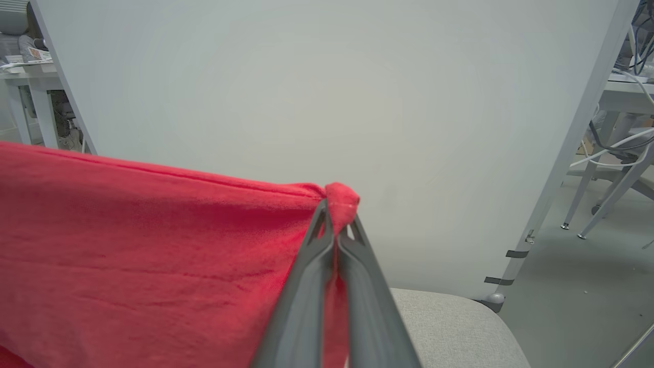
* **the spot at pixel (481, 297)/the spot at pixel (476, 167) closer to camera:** The spot at pixel (476, 167)
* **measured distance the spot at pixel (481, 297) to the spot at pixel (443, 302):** 25.2 centimeters
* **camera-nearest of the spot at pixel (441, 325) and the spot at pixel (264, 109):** The spot at pixel (441, 325)
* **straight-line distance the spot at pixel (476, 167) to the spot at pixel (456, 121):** 10.7 centimeters
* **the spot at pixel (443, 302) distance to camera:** 49.6 centimeters
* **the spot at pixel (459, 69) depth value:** 43.2 centimeters
